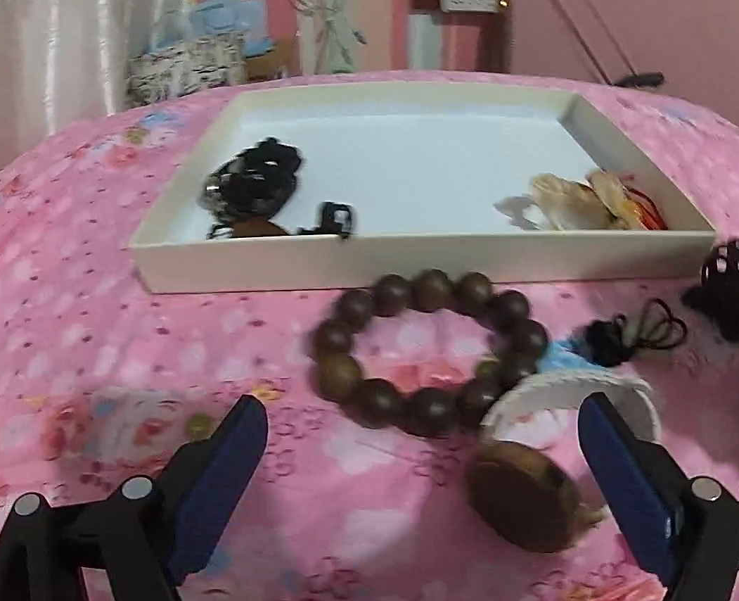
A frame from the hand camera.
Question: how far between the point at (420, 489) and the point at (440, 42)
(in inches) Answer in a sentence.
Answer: Measured point to point, the point at (420, 489) and the point at (440, 42) are 45.9in apart.

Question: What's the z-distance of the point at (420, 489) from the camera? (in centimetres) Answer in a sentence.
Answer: The distance from the camera to the point at (420, 489) is 14.2cm.

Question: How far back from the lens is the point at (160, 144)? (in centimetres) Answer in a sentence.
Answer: The estimated depth of the point at (160, 144) from the camera is 36.8cm.

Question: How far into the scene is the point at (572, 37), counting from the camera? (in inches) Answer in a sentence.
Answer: The camera sees the point at (572, 37) at a depth of 34.2in.

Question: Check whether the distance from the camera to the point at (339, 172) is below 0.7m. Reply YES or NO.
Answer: YES

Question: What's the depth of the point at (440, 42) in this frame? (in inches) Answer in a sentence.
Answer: From the viewpoint of this photo, the point at (440, 42) is 39.8in away.

